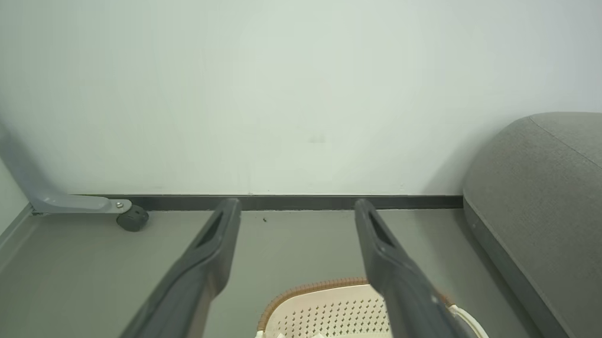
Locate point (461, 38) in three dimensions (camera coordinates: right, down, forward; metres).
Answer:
(0.290, -0.236, 0.535)

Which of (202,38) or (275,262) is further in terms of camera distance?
(275,262)

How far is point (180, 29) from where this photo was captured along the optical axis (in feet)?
1.601

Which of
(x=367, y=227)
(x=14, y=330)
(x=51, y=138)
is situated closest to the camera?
(x=367, y=227)

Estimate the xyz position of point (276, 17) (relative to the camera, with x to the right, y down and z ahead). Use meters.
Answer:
(-0.039, -0.250, 0.493)

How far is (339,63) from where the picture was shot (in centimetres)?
54.4

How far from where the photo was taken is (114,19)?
0.468 metres

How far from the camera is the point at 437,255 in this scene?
65.8 cm

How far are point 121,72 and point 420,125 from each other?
59.8 centimetres

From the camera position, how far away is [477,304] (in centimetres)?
56.2

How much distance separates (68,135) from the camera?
0.568 meters

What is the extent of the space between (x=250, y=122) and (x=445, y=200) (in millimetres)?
554

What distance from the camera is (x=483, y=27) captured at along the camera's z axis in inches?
20.72

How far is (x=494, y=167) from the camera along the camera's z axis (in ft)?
1.935

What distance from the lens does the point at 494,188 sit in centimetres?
58.7

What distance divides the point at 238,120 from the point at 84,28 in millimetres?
292

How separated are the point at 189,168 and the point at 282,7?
1.230 ft

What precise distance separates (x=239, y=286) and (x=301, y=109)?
1.240 ft

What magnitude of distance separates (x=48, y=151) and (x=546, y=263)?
981 mm

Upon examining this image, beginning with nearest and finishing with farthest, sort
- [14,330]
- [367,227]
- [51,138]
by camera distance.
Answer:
[367,227], [14,330], [51,138]

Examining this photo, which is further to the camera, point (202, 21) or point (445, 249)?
point (445, 249)

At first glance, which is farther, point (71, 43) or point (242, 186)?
point (242, 186)

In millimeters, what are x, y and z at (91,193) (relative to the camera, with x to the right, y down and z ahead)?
(-495, 56, 655)
